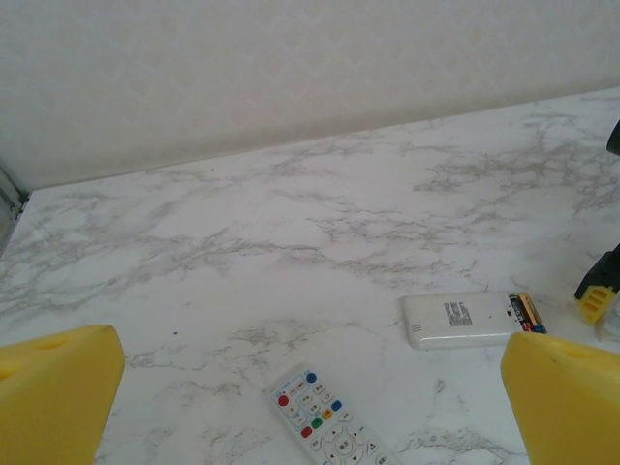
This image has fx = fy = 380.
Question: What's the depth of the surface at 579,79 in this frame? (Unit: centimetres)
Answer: 67.7 cm.

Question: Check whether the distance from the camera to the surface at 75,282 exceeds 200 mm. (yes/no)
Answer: Yes.

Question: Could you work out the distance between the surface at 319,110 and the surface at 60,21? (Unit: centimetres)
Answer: 36.5 cm.

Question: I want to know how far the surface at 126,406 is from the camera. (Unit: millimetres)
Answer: 339 mm.

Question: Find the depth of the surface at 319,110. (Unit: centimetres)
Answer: 61.9 cm.

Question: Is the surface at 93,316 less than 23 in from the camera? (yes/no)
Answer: Yes.

